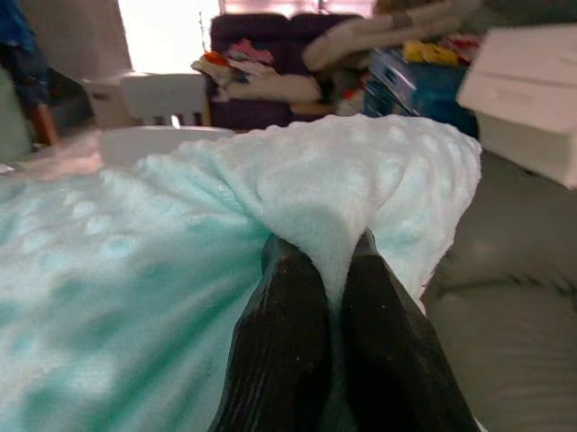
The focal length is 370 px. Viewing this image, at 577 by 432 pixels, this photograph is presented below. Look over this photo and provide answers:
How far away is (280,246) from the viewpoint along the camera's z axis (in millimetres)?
77

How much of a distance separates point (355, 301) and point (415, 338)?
0.011 m

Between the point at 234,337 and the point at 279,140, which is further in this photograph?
the point at 279,140

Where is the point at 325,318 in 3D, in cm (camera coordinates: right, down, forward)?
(0.6, 1.8, 6.3)

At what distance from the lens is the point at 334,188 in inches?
3.38

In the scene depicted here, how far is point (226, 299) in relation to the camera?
0.095m

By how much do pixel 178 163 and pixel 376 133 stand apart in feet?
0.232

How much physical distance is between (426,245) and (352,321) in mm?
67

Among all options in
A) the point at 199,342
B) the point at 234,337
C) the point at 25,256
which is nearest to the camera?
the point at 234,337

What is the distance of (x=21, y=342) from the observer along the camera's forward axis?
0.284 ft

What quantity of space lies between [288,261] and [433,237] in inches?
2.73

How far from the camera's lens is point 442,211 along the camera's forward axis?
12.3 cm

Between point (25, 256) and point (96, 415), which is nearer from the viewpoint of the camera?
point (96, 415)

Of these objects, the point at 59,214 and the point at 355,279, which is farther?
the point at 59,214

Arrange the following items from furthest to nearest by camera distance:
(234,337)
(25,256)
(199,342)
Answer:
(25,256), (199,342), (234,337)

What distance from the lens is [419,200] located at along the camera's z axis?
116 millimetres

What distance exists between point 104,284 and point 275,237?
0.154 feet

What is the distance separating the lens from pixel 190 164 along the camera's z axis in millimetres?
128

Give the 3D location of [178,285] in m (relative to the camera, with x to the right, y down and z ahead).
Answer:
(-0.029, 0.019, 0.096)

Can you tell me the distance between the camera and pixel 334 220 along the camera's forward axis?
0.076m

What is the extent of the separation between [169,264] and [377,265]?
5.8 centimetres

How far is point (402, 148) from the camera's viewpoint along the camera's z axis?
125 mm

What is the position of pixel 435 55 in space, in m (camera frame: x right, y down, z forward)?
(0.484, -0.517, 1.221)
